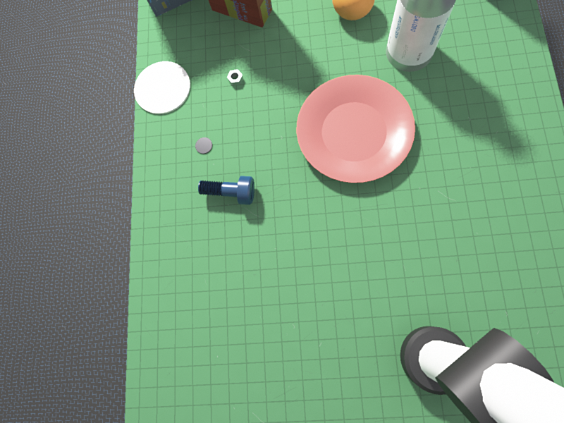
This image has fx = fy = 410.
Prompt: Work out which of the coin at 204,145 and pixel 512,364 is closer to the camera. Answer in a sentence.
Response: In the depth comparison of the coin at 204,145 and pixel 512,364, the closer one is pixel 512,364.

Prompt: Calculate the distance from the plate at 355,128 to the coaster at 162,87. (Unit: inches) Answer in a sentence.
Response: Taking depth into account, the plate at 355,128 and the coaster at 162,87 are 11.6 in apart.

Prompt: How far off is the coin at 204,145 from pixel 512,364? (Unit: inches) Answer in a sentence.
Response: Measured in 3D, the distance from pixel 512,364 to the coin at 204,145 is 17.8 in.

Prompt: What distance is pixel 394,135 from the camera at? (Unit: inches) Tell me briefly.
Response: The distance between the lens and pixel 394,135 is 21.7 in.

